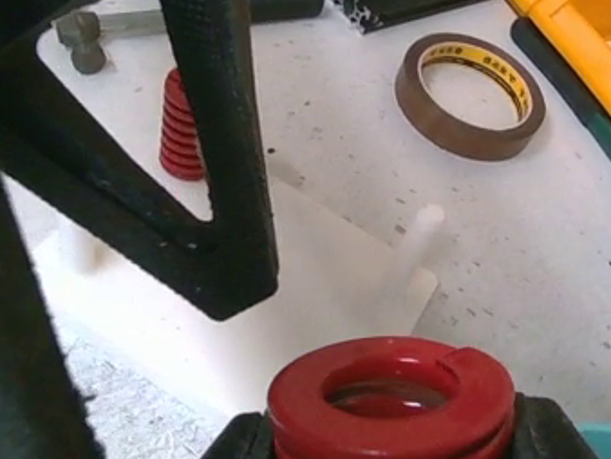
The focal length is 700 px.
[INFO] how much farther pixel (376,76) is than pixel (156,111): 61 millimeters
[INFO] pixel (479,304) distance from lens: 367 millimeters
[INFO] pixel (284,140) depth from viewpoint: 401 millimeters
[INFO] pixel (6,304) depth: 64 millimeters
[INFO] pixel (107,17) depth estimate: 421 millimeters
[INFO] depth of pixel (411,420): 82 millimeters
